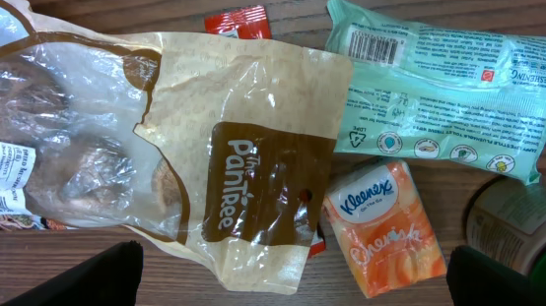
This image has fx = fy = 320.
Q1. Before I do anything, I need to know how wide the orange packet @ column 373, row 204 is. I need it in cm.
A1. 5.0cm

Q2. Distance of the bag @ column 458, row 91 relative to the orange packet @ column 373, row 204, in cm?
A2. 7.3cm

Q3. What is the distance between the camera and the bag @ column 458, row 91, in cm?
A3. 16.2cm

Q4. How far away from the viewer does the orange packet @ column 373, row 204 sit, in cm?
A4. 17.4cm

